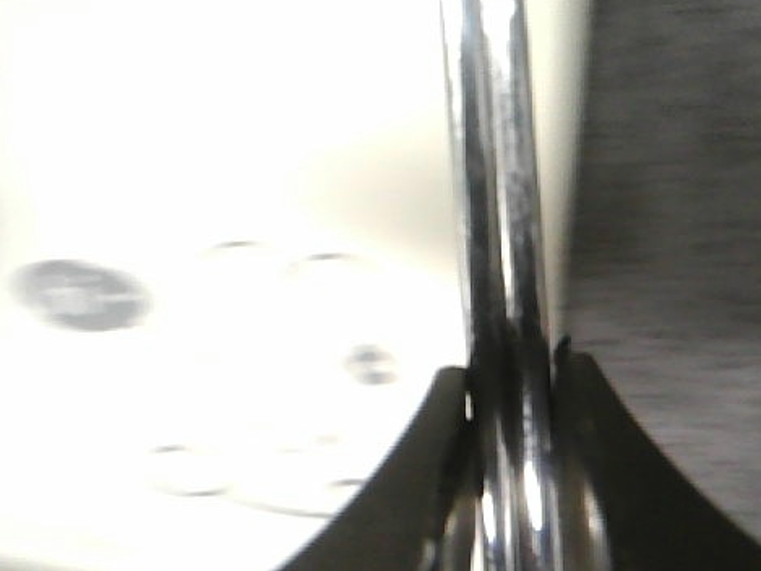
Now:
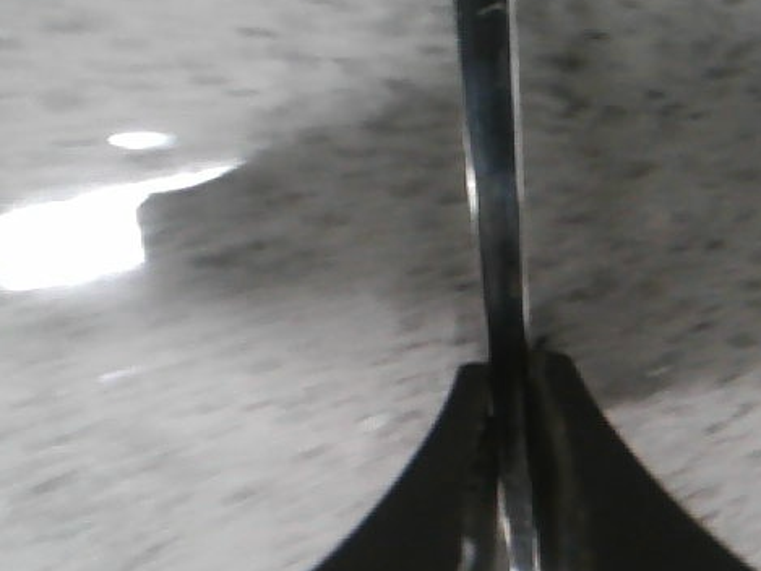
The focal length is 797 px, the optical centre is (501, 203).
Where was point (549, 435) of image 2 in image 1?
on the gripper
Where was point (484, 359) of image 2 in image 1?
on the gripper
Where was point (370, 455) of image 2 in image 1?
out of view
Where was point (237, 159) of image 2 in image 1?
out of view
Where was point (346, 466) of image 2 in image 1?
out of view
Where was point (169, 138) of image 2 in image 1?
out of view
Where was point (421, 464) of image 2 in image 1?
on the gripper
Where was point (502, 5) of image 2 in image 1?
out of view
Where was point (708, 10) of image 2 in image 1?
out of view
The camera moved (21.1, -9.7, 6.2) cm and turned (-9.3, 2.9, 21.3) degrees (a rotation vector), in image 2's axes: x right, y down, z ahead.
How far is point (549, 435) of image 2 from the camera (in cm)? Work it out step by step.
Match in image 1: it moves with the camera, so can't triangulate
Estimated depth: about 9.1 cm
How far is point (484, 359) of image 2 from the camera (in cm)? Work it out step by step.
Match in image 1: it moves with the camera, so can't triangulate
Estimated depth: about 12.8 cm
